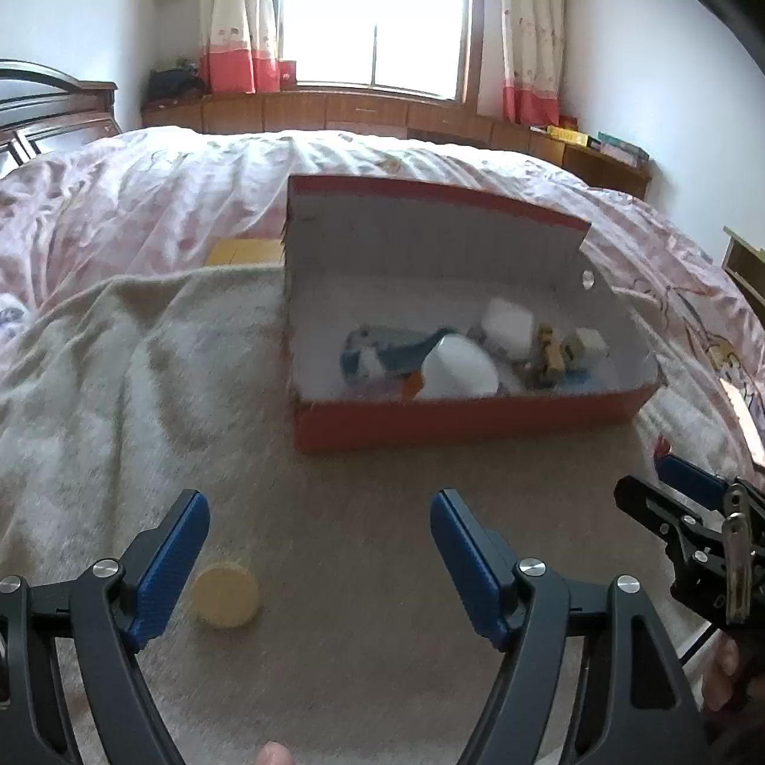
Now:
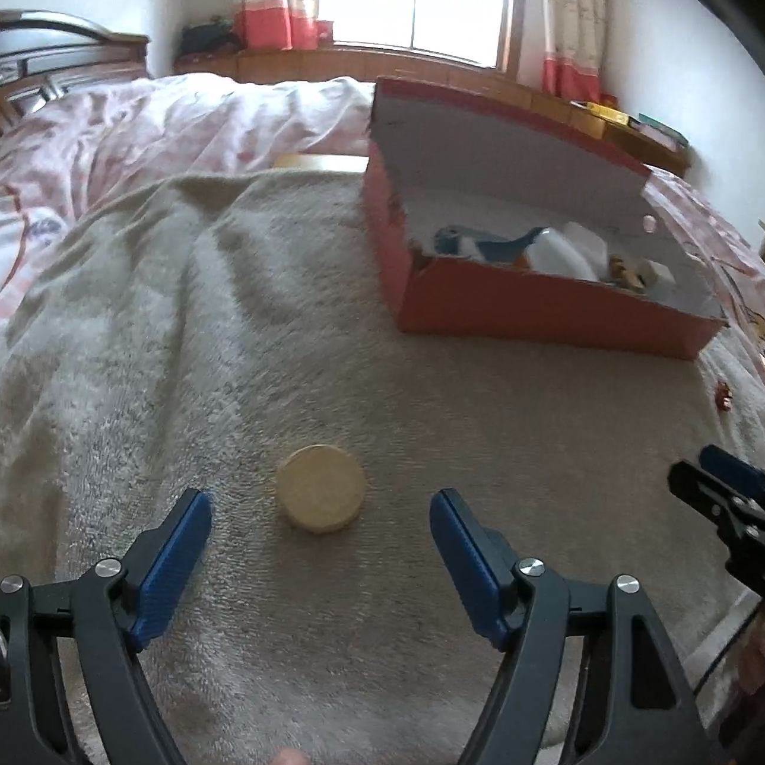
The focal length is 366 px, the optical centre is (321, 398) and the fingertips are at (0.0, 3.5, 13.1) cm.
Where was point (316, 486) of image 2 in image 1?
[223, 595]
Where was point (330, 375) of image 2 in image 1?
[236, 499]
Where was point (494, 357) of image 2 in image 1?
[391, 469]
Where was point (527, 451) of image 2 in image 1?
[415, 556]
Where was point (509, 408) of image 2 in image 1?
[400, 518]
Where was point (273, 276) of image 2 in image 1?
[194, 400]
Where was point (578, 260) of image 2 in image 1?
[479, 366]
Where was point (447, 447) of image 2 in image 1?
[337, 558]
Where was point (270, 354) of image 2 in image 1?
[189, 479]
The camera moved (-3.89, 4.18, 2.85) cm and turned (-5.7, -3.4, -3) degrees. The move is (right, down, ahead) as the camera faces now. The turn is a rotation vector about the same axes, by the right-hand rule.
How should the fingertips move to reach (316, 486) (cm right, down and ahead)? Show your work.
Same point in image 1: (223, 595)
Lens distortion: too large to triangulate
Estimated depth: about 12.6 cm
Right of the camera = (x - centre x) * depth / focal length = (316 - 321) * 12.6 / 366 = -0.2 cm
Down from the camera = (y - centre y) * depth / focal length = (486 - 398) * 12.6 / 366 = 3.0 cm
From the fingertips = (right, down, depth) - fingertips = (-0.2, 3.0, 12.6) - (0.0, 3.5, 13.1) = (-0.2, -0.5, -0.5) cm
Would closing now pinch that exact spot? yes
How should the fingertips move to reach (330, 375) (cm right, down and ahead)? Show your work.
Same point in image 1: (236, 499)
Lens distortion: small
Without the rotation = (236, 499) rotated by (5.7, 3.4, 3) degrees = (256, 456)
Parallax in y = 456 - 375 = 81 px
Pixels from centre = 456 - 398 = 58 px
Depth = (focal length * move down - pixels from centre * move ahead) / parallax = (366 * 4.18 - 58 * 2.85) / 81 = (1529.88 - 165.3) / 81 = 1364.58 / 81 = 16.8 cm
Right of the camera = (x - centre x) * depth / focal length = (330 - 321) * 16.8 / 366 = 0.4 cm
Down from the camera = (y - centre y) * depth / focal length = (375 - 398) * 16.8 / 366 = -1.1 cm
From the fingertips = (right, down, depth) - fingertips = (0.4, -1.1, 16.8) - (0.0, 3.5, 13.1) = (0.4, -4.6, 3.7) cm
Would closing now pinch that exact spot? no
